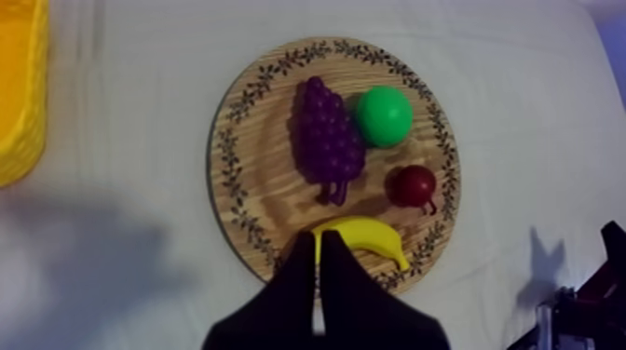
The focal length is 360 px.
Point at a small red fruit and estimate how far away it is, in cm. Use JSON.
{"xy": [414, 182], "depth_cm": 40.8}
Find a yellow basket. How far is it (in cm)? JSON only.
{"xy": [24, 134], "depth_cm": 21.9}
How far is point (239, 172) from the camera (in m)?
0.374
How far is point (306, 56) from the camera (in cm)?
42.6
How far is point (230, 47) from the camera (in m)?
0.406
